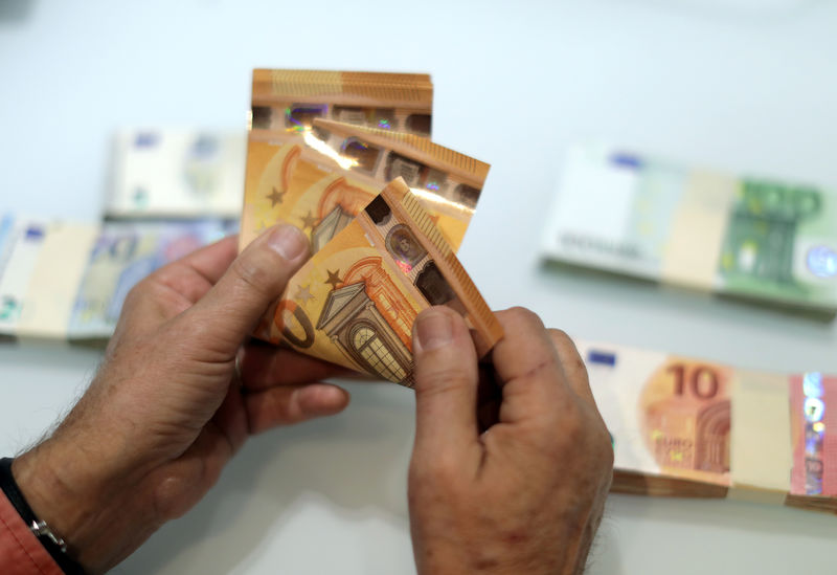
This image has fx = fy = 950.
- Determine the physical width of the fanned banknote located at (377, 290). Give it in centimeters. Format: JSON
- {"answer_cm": 6.9}
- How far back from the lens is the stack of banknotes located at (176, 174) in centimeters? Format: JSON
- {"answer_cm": 52.8}
